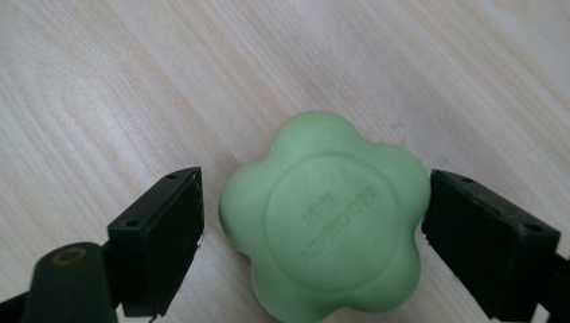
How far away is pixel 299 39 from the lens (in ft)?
0.388

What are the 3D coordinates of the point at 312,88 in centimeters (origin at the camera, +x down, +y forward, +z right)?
(-2.9, 11.8, 1.1)

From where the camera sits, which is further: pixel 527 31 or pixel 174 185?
pixel 527 31

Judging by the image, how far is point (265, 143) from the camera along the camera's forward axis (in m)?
0.117

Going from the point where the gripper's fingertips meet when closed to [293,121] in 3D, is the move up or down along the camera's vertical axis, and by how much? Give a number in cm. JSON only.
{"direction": "up", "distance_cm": 1.8}

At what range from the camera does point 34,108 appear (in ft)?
0.378

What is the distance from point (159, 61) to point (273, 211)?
80mm

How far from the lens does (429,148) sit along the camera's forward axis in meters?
0.118

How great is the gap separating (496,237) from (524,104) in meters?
0.084

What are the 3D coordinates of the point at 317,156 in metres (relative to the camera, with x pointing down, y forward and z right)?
(-0.001, 0.083, 0.009)

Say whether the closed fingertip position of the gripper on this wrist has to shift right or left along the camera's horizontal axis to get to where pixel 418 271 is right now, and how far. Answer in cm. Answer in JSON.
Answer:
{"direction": "right", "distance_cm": 3.0}

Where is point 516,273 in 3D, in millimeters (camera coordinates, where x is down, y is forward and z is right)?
(24, 62, 50)

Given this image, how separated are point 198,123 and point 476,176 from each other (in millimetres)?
114

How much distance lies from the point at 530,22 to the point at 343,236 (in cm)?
12.2

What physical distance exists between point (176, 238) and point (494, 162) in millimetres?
123

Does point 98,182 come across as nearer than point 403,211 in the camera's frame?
No

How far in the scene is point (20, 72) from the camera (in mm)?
116

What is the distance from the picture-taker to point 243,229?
3.28 inches

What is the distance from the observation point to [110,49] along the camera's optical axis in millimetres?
117

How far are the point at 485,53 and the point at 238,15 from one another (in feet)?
0.337

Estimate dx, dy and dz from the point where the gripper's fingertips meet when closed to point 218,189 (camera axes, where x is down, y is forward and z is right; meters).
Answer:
(0.004, 0.003, -0.035)

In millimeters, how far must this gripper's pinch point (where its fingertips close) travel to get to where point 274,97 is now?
35

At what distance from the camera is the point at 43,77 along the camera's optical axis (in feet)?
0.380

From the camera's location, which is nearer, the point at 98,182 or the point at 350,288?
the point at 350,288

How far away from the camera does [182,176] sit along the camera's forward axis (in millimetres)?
84
